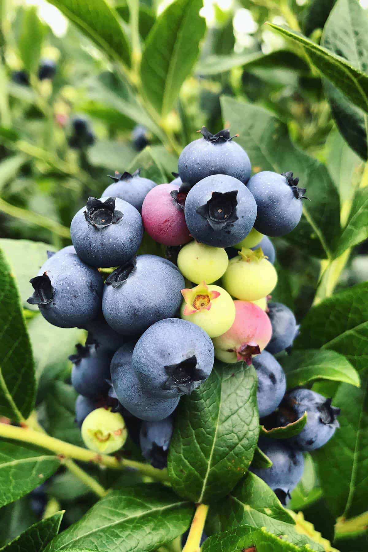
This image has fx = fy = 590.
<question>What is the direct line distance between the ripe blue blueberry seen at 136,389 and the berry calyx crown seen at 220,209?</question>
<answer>1.6 inches</answer>
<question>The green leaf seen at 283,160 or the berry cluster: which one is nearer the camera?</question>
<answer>The berry cluster</answer>
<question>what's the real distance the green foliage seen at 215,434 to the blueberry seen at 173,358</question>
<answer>1.1 inches</answer>
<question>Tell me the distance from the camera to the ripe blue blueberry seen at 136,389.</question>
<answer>4.6 inches</answer>
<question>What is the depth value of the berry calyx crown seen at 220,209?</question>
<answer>4.4 inches</answer>
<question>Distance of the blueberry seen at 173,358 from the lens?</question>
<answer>4.2 inches</answer>
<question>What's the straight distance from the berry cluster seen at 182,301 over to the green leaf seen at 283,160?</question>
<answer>2.4 inches</answer>
